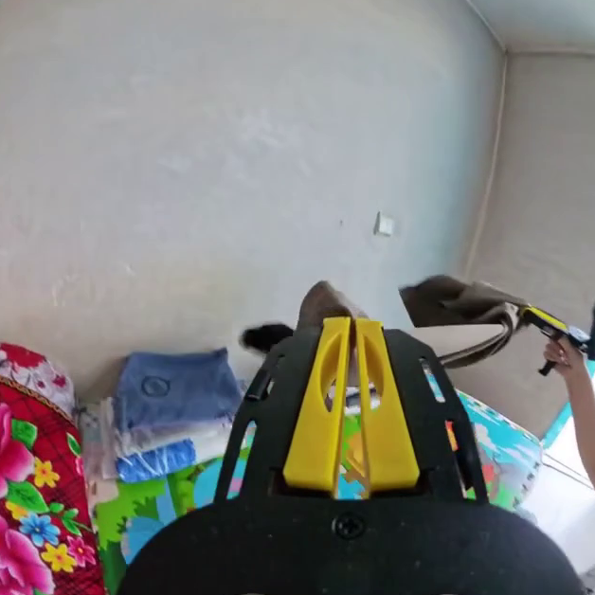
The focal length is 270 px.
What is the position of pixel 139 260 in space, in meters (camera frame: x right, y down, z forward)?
(-0.562, -0.134, 0.875)

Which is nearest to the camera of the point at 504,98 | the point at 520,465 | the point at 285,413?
the point at 285,413

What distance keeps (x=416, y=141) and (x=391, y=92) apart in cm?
32.3

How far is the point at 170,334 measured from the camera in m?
1.008

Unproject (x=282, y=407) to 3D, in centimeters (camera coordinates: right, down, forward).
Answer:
(-0.5, 3.4, 7.8)

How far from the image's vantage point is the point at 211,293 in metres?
1.051

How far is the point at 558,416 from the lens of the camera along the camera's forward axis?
125.3 cm

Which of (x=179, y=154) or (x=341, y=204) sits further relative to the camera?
(x=341, y=204)

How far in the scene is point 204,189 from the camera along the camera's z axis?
0.910 meters

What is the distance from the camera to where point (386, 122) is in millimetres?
1146

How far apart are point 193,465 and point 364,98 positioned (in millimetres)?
1638

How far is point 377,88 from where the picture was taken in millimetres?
1053

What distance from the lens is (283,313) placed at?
1250 mm

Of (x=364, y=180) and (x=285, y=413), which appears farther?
(x=364, y=180)

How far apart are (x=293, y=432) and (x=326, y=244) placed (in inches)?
47.83

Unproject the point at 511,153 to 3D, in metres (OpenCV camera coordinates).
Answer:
(1.636, -1.229, 1.505)

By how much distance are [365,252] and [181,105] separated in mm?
1076

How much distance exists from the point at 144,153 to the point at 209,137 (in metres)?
0.233

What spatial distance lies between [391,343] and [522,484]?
3.654ft

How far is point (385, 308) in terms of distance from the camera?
5.251 ft

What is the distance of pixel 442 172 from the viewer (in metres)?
1.448

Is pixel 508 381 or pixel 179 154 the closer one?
pixel 179 154

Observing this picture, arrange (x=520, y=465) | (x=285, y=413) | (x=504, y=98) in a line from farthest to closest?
1. (x=504, y=98)
2. (x=520, y=465)
3. (x=285, y=413)
